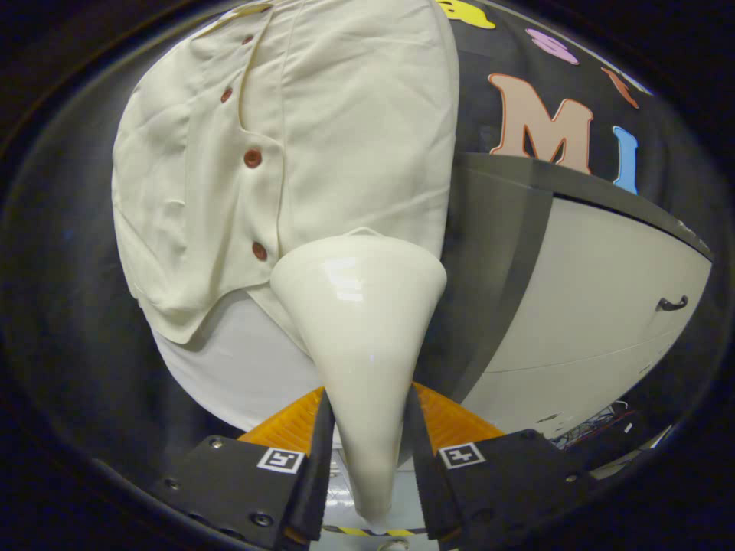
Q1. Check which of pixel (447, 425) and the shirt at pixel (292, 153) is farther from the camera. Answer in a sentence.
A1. Measured from the camera, the farther of pixel (447, 425) and the shirt at pixel (292, 153) is the shirt at pixel (292, 153).

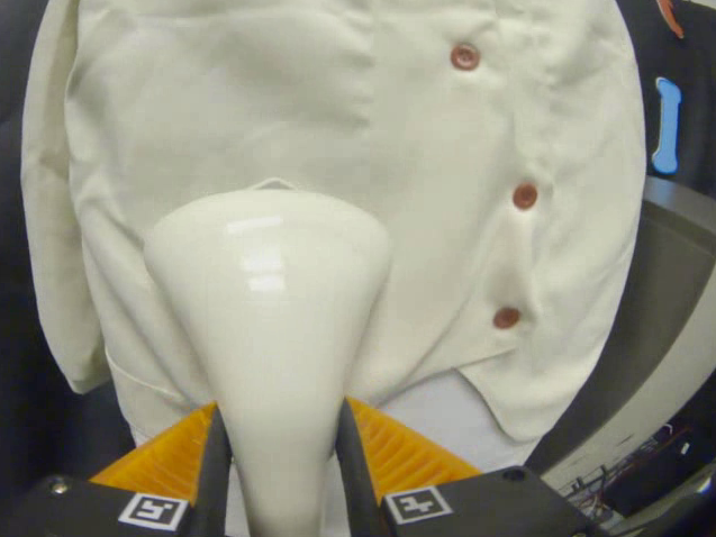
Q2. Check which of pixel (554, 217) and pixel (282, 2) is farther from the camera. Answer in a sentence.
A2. Measured from the camera, the farther of pixel (554, 217) and pixel (282, 2) is pixel (554, 217).

